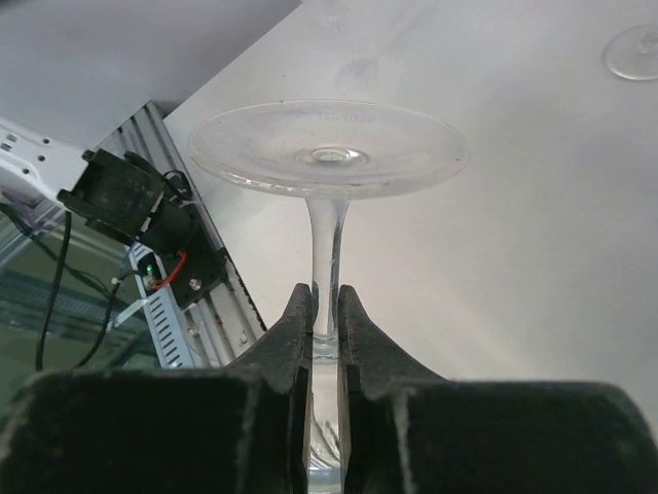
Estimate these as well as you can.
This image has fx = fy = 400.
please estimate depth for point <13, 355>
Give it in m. It's roughly 0.789 m from the lens.
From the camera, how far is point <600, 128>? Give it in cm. Roughly 37.5 cm from the viewpoint.
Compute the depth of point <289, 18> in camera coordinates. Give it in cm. The depth is 63.9 cm.
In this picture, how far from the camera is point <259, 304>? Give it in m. Somewhere near 0.440 m.
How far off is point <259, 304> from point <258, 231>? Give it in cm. roughly 9.3 cm
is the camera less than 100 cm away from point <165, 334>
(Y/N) Y
